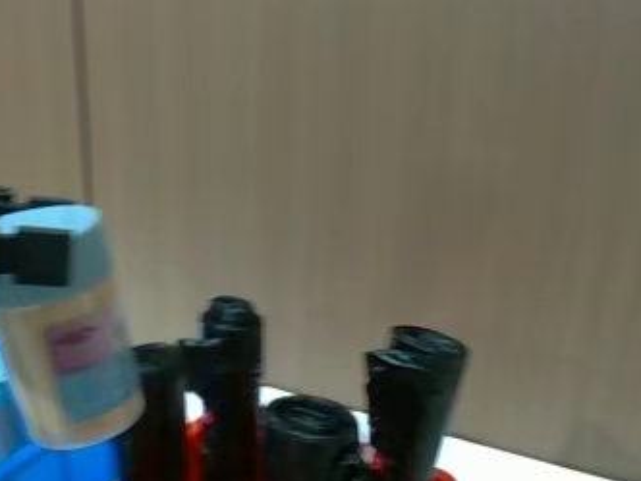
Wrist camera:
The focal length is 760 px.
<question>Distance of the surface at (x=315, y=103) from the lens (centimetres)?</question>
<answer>61.4 centimetres.</answer>
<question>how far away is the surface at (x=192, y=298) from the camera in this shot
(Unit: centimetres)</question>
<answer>71.2 centimetres.</answer>
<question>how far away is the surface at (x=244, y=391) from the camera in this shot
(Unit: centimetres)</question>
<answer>45.5 centimetres.</answer>
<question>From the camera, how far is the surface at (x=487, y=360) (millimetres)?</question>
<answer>609 millimetres.</answer>
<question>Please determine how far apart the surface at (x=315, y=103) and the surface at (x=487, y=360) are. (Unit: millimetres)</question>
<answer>246 millimetres.</answer>
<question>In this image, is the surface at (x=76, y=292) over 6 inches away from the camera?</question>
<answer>Yes.</answer>
